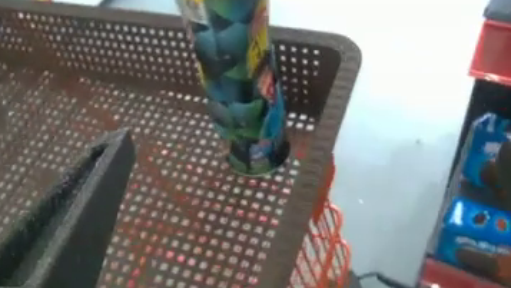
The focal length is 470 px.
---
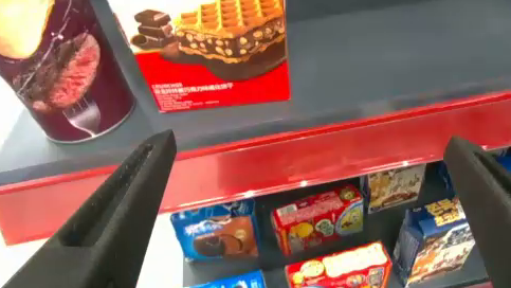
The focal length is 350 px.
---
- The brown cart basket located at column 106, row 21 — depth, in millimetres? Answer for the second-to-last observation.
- About 489 mm
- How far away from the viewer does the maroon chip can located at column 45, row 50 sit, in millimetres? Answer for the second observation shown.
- About 203 mm
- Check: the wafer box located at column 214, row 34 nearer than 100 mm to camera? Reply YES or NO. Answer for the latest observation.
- NO
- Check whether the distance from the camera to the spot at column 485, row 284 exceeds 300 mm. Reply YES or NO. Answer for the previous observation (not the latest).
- YES
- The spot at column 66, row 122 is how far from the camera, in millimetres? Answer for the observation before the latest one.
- About 510 mm
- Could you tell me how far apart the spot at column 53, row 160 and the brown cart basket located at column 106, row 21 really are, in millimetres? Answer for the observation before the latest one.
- About 151 mm
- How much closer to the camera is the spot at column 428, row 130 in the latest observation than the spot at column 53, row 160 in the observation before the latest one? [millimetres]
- 246 mm
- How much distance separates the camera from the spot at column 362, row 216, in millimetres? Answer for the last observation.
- About 577 mm
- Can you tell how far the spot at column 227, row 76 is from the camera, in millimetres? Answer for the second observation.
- About 234 mm
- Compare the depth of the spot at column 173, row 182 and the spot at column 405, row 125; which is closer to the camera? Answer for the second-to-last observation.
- The spot at column 173, row 182
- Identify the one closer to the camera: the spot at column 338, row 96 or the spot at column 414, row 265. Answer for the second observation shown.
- The spot at column 338, row 96
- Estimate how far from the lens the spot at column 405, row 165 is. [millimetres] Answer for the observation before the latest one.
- About 1366 mm
